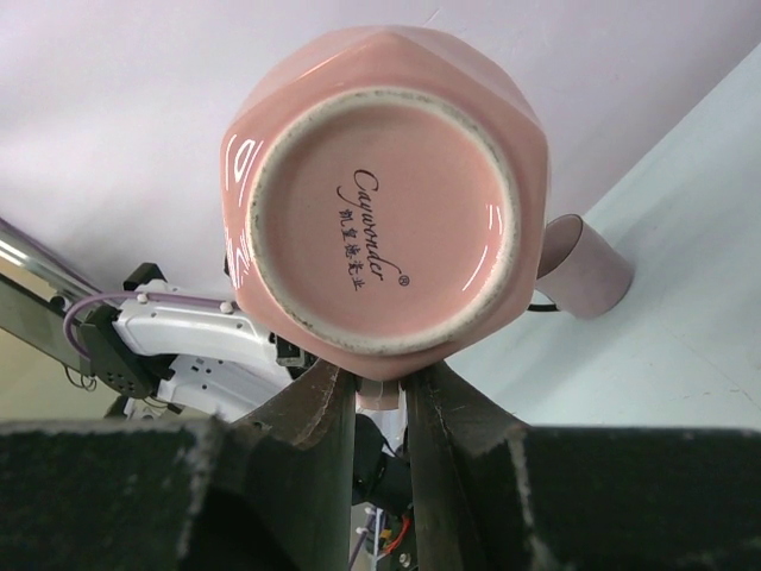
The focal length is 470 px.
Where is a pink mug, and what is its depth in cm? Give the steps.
Pixel: (384, 157)
Opposite edges: (384, 27), (384, 380)
Apparent size = 380 − 27 = 353 px
Real size ≈ 7.1 cm
Depth = focal length × real size / apparent size = 470 × 7.1 / 353 = 9.5 cm
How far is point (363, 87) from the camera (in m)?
0.080
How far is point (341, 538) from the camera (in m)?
0.080
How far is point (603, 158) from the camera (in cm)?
67.8
